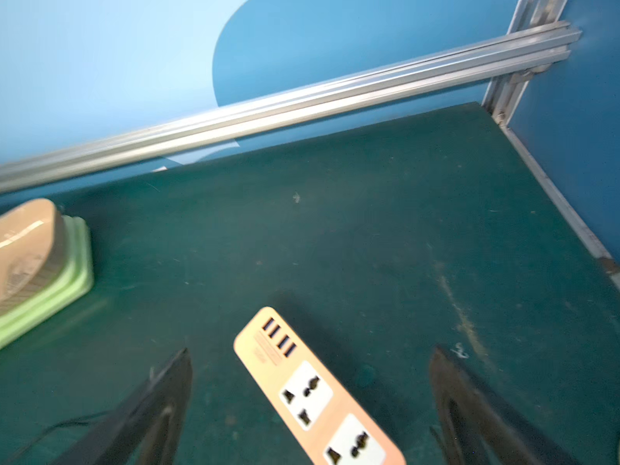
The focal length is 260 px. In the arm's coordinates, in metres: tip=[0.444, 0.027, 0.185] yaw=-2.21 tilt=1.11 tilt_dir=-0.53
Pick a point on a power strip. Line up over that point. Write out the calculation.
Power strip: pixel (315, 395)
Going straight down, the gripper lands at: (342, 398)
Gap right in the picture ≈ -0.021 m
Gap up in the picture ≈ 0.002 m
Picture right, in the arm's axes = (cos(yaw), sin(yaw)) = (cos(-2.21), sin(-2.21)) = (-0.597, -0.803)
Picture up, in the arm's axes = (-sin(yaw), cos(yaw)) = (0.803, -0.597)
Move = gap right · picture right + gap up · picture up = -0.021 · (-0.597, -0.803) + 0.002 · (0.803, -0.597) = (0.014, 0.016) m
Target = tip + move = (0.444, 0.027) + (0.014, 0.016) = (0.458, 0.043) m
Distance to move = √(0.014² + 0.016²) = 0.021 m
Already lined up (within 0.02 m)? 0.021 ≥ 0.02, so no
